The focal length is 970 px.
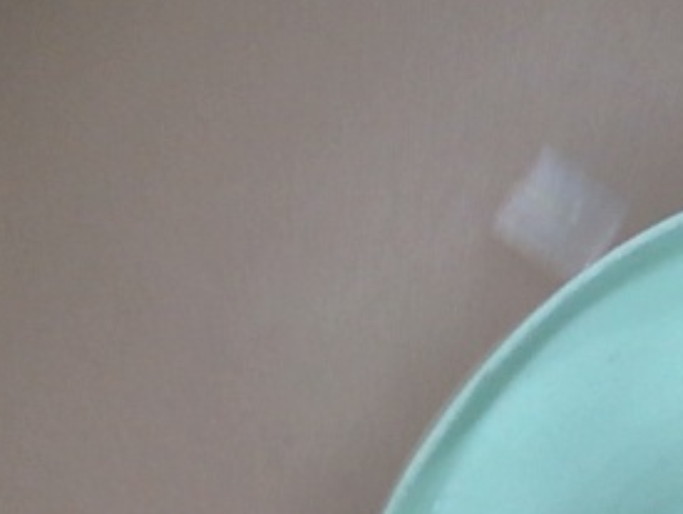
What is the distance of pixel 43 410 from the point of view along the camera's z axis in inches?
11.60

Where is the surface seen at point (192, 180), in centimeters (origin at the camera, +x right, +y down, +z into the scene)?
(-4.3, -2.1, 28.9)

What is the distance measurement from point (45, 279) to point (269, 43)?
97mm

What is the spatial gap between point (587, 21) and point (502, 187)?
50mm

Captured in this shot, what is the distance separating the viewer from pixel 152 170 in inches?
11.50

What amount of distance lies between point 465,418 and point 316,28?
0.477ft

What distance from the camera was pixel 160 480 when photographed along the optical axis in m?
0.287

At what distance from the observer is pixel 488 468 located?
18.0cm

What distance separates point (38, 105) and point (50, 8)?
0.028 m

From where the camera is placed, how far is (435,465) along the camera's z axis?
0.179m

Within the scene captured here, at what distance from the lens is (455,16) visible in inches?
10.93

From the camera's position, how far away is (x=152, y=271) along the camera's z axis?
0.290 m

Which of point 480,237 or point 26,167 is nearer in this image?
point 480,237

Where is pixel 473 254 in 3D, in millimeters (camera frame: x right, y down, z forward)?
(37, 0, 273)

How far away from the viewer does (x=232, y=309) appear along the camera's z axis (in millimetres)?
285

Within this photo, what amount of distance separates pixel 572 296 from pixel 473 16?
125 mm

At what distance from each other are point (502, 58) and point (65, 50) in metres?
0.128

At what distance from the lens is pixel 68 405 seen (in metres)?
0.293

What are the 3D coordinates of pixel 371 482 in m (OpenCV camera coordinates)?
(0.009, 0.066, 0.274)
